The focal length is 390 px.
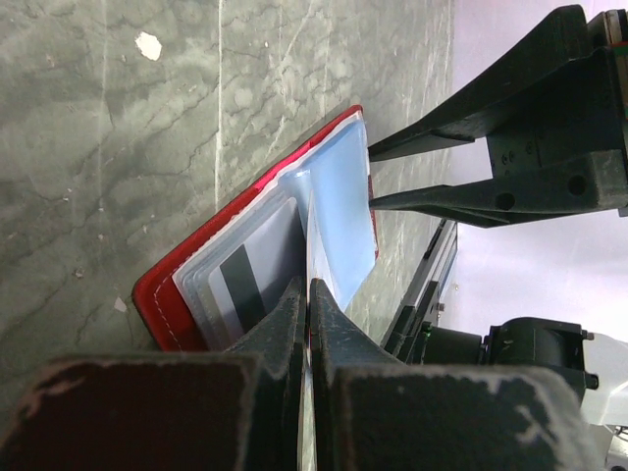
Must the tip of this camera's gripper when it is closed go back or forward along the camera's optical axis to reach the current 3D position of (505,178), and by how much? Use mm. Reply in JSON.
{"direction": "forward", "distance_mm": 26}

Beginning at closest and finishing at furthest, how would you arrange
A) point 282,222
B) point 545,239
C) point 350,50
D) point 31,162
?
point 31,162, point 282,222, point 350,50, point 545,239

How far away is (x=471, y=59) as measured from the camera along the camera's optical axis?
51.5cm

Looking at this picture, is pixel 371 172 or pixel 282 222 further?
pixel 371 172

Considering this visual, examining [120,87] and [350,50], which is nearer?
[120,87]

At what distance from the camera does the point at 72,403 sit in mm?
31

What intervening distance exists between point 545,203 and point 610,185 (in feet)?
0.080

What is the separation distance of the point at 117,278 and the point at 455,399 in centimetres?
9.1

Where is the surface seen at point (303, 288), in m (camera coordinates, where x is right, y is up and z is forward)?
(-0.003, -0.017, 0.127)

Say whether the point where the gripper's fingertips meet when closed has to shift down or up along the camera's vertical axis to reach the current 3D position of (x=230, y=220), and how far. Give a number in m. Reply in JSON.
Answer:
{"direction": "up", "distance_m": 0.025}

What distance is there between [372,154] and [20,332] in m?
0.189

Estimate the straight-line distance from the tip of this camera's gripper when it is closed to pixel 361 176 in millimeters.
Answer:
81

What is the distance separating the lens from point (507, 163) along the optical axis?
215 mm

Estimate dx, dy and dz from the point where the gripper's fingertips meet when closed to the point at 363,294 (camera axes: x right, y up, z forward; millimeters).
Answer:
(33, -20, 115)

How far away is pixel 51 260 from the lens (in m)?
0.084

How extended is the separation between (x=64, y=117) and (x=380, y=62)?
0.216 m

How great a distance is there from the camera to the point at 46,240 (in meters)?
0.082

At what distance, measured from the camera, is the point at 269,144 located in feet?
0.496

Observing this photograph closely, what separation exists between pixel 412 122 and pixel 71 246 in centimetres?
30.6

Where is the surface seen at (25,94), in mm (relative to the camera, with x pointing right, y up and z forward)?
(-58, 29, 76)

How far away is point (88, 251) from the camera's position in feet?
0.298

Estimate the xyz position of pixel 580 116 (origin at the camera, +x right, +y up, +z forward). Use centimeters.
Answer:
(11.1, 5.0, 15.7)

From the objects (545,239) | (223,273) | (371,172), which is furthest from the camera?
(545,239)

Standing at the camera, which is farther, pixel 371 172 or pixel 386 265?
pixel 386 265

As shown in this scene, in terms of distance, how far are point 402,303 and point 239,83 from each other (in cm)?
28.5

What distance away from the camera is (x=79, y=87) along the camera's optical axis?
0.280 feet

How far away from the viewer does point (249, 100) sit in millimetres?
138
